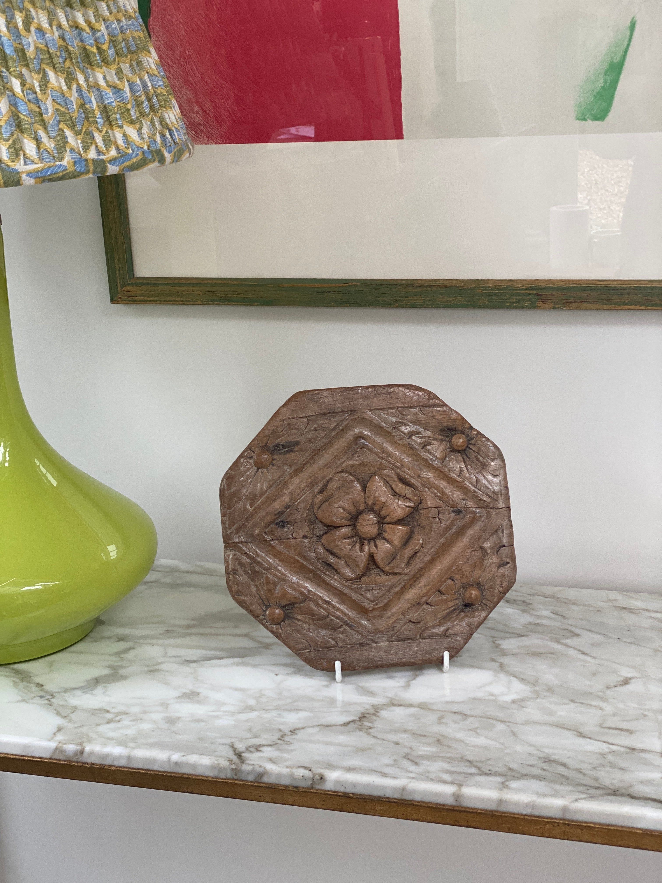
If I'm looking through this camera, how far away is the small carved wooden boss?
[A] 460 mm
[B] 3517 mm
[C] 906 mm
[D] 1785 mm

C

Estimate the real-world distance between the small carved wooden boss @ column 369, row 526 and the carved flower rosette @ column 367, row 525. A rough figure will do.

2 mm.

How far does point column 626, row 67 sit from point column 150, row 657?
[A] 288 mm
[B] 146 mm
[C] 1132 mm
[D] 572 mm

D

If you measured straight from point column 548, row 88 to point column 219, row 117 with a ruler, what would you get?
[A] 1774 mm
[B] 261 mm
[C] 495 mm
[D] 937 mm

B

Range to point column 219, row 117?
[A] 599 mm
[B] 1008 mm

B

How far away does point column 150, row 657 sit from the point where this was shot?
[A] 441 mm
[B] 968 mm

B

At what distance from the camera does the carved flower rosette @ column 367, row 525 appear?
[A] 906 mm
[B] 578 mm
[C] 1420 mm

A

